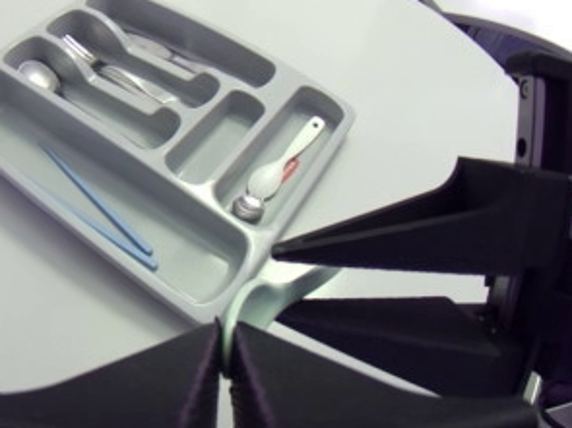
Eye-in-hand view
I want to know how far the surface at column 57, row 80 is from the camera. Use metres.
0.429 metres
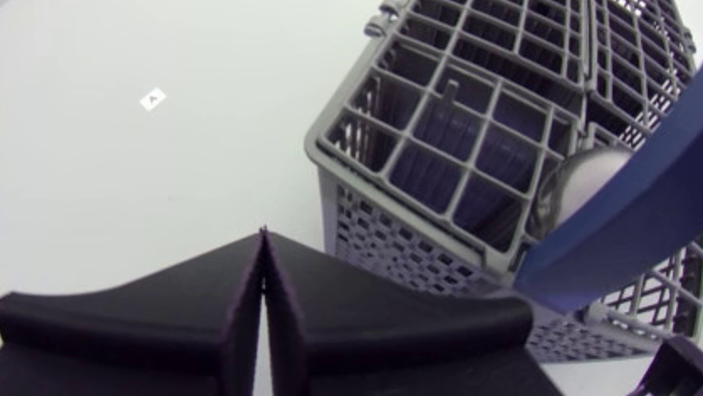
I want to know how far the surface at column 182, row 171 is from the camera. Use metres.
0.224 metres
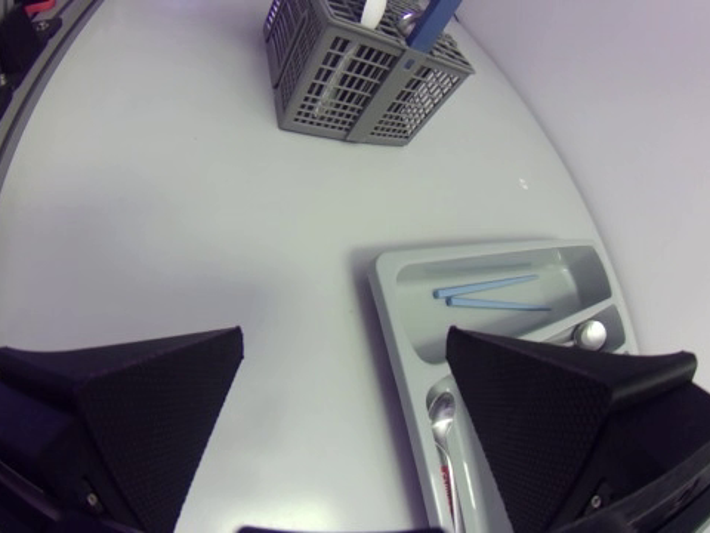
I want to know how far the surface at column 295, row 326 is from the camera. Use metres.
0.213 metres
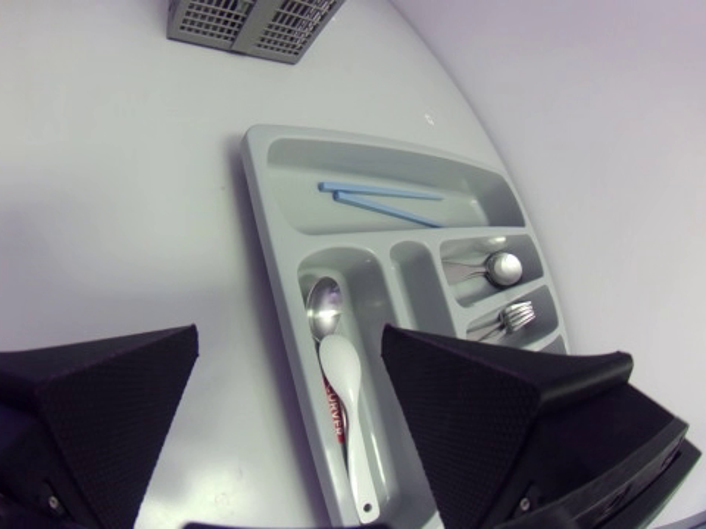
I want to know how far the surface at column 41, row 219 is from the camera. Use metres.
0.119 metres
